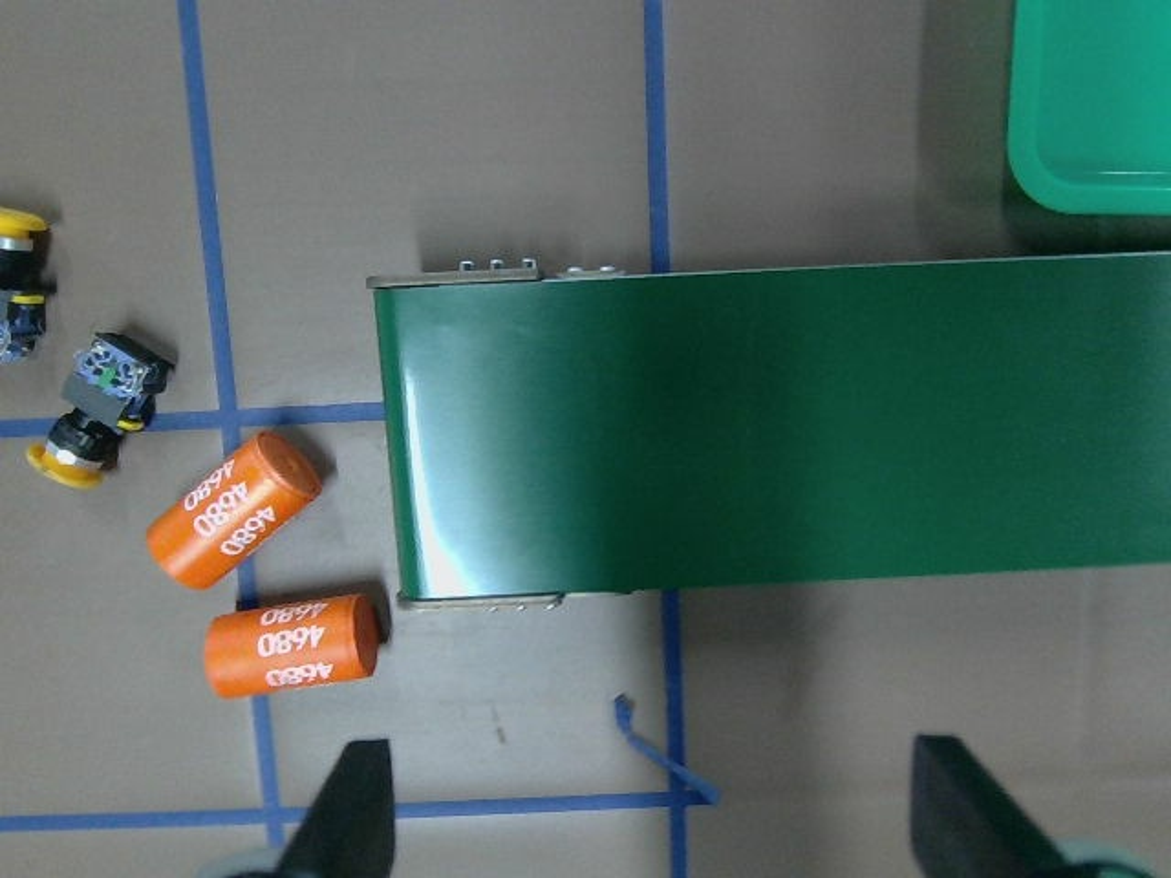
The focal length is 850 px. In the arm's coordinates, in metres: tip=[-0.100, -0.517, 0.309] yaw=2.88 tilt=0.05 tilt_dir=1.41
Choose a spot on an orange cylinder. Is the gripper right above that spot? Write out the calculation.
Orange cylinder: pixel (266, 483)
Spot straight below the gripper: (614, 485)
Offset right in the picture ≈ -0.175 m
Offset up in the picture ≈ -0.003 m
Picture right, in the arm's axes = (cos(yaw), sin(yaw)) = (cos(2.88), sin(2.88)) = (-0.966, 0.259)
Picture up, in the arm's axes = (-sin(yaw), cos(yaw)) = (-0.259, -0.966)
Move = offset right × picture right + offset up × picture up = -0.175 × (-0.966, 0.259) + (-0.003) × (-0.259, -0.966) = (0.170, -0.042) m
New position = tip + move = (-0.100, -0.517) + (0.170, -0.042) = (0.070, -0.559) m
Distance to move = √(0.170² + (-0.042)²) = 0.175 m
Lined up (within 0.02 m)? 0.175 ≥ 0.02, so no
